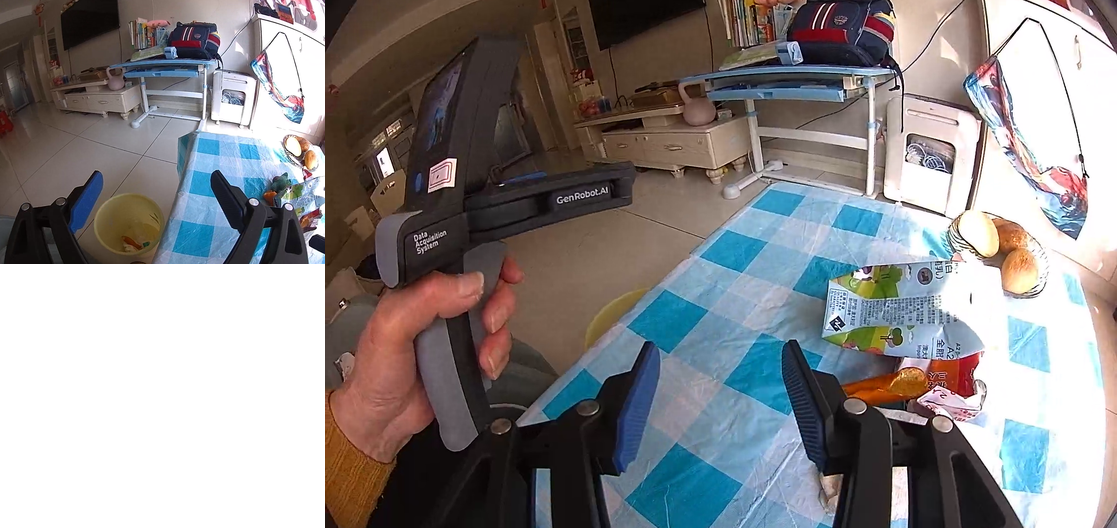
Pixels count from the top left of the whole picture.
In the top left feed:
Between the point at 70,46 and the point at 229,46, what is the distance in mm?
2138

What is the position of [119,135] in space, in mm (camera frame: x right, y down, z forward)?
(-370, 34, 1191)

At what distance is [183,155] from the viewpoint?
0.520 meters

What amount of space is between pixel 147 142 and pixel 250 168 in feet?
2.865

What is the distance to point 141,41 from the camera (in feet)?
3.597

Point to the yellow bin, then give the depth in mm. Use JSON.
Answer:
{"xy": [128, 223], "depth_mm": 495}

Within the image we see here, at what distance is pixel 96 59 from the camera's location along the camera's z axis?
1.586 metres

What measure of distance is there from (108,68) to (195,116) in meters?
0.938

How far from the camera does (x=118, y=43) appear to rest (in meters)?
1.357

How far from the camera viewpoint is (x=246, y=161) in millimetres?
288

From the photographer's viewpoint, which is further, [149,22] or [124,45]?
[124,45]

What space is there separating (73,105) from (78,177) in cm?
126.5

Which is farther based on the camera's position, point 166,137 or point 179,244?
point 166,137

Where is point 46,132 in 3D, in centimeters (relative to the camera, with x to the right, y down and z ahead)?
(-152.7, -0.6, 140.8)

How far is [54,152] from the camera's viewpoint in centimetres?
103.7

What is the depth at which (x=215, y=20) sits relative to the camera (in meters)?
0.902

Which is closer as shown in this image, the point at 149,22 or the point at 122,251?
the point at 122,251

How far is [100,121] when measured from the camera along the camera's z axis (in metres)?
1.456
